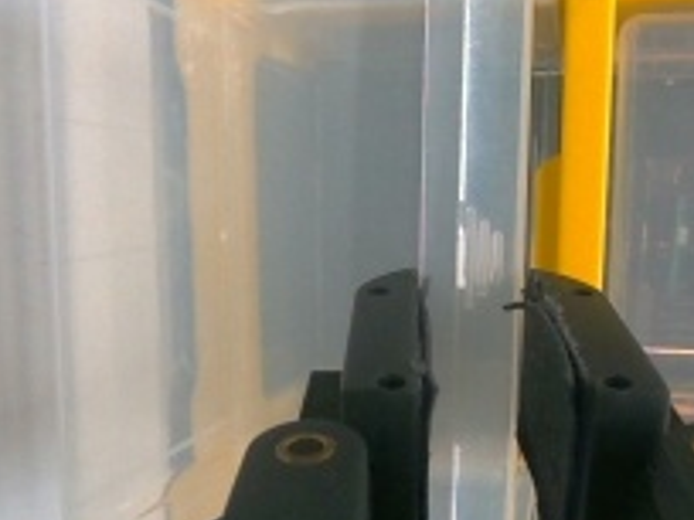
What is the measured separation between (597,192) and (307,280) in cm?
8.3

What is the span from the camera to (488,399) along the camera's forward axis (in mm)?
96

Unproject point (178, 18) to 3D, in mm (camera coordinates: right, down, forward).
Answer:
(-44, -64, 209)

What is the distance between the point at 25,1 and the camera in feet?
0.542

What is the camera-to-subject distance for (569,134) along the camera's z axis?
0.585 ft

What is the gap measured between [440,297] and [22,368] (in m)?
0.107

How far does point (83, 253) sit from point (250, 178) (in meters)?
0.051

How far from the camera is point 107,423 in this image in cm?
19.1

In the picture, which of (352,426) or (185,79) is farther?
(185,79)

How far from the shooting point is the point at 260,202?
0.698 ft

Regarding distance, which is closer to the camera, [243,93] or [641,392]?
[641,392]

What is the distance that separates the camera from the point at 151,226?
0.689ft

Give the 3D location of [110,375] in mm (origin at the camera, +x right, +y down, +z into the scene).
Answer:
(-59, 30, 192)

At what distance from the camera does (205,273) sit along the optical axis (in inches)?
8.39

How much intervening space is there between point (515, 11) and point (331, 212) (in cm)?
12.1

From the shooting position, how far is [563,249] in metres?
0.181

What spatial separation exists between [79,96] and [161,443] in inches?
3.81

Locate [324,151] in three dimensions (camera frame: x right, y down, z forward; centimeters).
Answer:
(-0.5, -3.0, 20.9)

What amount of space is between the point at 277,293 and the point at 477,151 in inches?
5.00

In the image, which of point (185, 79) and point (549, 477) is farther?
point (185, 79)

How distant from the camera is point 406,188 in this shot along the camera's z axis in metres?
0.205
